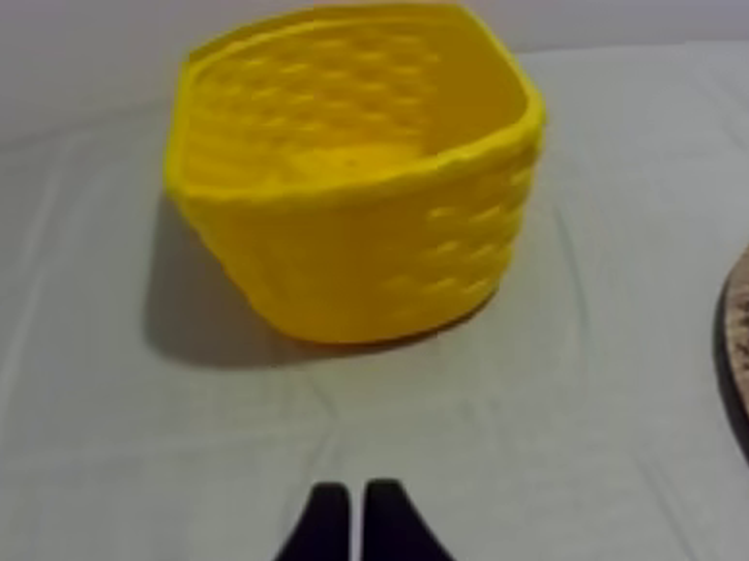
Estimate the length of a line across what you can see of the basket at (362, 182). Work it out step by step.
True size ≈ 18.1 cm
Edges: (165, 174), (533, 174)
Size in pixels = 533 − 165 = 368 px
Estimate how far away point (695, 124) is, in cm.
53.8
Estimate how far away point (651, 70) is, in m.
0.62
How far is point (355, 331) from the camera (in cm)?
40.1
